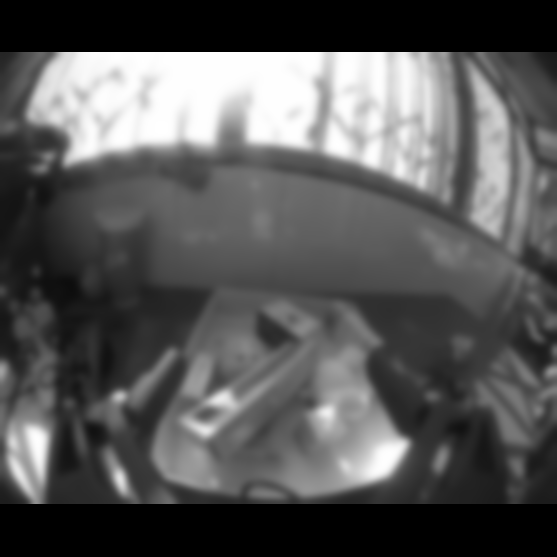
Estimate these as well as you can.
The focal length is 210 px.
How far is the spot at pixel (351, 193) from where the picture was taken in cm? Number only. 39.7
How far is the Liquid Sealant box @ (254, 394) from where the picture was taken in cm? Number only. 16.0
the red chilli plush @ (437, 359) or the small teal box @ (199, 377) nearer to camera small teal box
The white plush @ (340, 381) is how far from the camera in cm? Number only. 21.1
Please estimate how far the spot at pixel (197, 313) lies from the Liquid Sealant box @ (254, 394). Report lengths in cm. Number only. 23.2
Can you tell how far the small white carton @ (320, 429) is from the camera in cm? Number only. 15.4
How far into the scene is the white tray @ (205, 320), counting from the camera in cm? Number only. 30.1
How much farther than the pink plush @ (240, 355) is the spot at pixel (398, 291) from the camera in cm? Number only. 31.5
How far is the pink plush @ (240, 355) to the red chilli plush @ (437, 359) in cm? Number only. 30.9
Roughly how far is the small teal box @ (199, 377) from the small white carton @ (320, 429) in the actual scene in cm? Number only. 13.1
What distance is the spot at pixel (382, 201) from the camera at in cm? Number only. 41.8
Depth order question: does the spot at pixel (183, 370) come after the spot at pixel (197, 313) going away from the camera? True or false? false
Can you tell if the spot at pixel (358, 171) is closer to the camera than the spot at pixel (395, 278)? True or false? true
